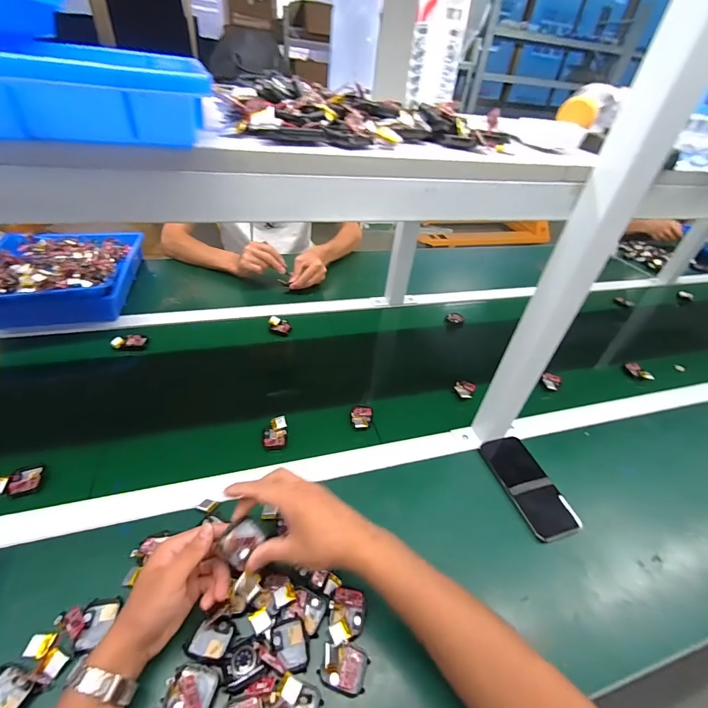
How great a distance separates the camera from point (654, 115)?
0.310 meters

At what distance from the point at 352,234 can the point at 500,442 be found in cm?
71.5

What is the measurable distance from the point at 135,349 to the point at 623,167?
779 millimetres

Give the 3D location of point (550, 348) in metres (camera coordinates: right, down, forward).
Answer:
(0.259, -0.007, 0.471)

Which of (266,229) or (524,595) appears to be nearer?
(524,595)

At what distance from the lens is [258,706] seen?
12.98 inches

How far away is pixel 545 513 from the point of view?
1.614ft

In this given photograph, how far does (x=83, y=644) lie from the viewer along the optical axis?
35.2 cm

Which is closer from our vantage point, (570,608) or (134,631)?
(134,631)

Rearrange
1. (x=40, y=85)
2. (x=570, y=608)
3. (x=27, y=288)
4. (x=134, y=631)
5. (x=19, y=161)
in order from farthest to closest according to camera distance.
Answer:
(x=27, y=288) > (x=570, y=608) > (x=134, y=631) > (x=19, y=161) > (x=40, y=85)

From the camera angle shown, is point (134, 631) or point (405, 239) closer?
point (134, 631)

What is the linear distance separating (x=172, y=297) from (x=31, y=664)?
0.691m

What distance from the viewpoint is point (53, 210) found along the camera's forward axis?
29.6cm

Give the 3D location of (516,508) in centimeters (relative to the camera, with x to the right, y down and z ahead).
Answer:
(22.9, 21.7, 50.2)

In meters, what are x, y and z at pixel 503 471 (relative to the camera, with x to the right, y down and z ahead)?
(0.229, 0.180, 0.546)

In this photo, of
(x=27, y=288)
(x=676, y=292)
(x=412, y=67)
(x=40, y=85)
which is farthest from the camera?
(x=676, y=292)

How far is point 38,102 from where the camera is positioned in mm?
211

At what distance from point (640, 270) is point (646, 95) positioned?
110.0 centimetres

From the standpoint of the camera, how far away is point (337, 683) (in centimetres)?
34.6

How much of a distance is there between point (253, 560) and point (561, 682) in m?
0.286

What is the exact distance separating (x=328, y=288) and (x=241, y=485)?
2.604 feet

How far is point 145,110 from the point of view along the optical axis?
23.1cm

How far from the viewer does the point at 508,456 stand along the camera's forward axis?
1.854 feet
